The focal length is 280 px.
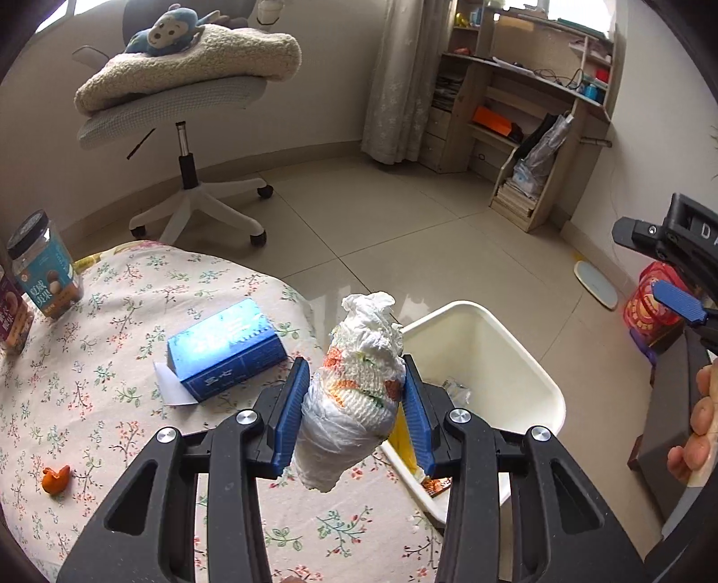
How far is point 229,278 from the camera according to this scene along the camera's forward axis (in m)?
0.376

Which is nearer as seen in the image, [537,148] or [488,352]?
[488,352]

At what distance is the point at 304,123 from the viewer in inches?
45.82

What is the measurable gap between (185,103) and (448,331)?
65.2cm

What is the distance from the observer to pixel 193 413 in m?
0.223

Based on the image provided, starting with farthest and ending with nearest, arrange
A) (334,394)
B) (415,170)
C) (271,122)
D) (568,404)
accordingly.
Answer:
1. (415,170)
2. (271,122)
3. (568,404)
4. (334,394)

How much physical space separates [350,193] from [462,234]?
19.05 inches

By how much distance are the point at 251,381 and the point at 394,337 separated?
198 millimetres

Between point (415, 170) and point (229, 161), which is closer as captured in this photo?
point (229, 161)

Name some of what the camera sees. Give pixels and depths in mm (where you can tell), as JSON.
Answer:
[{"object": "jar", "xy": [43, 265]}, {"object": "bin", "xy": [530, 359], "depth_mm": 298}, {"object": "small orange scrap", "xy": [56, 479]}, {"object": "floral tablecloth", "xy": [90, 404]}, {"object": "blue box", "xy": [225, 350], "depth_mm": 233}]

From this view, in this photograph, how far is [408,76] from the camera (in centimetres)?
93.1

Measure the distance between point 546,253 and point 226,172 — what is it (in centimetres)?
149.9

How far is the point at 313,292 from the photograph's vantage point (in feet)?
2.322

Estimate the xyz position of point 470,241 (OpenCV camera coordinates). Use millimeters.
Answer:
(441, -209, 960)

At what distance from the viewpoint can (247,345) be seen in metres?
0.239

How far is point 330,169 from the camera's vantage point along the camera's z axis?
125.4 cm

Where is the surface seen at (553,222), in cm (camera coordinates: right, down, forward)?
(109.1, -40.7, 118.5)

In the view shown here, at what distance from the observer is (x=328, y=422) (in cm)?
9.3
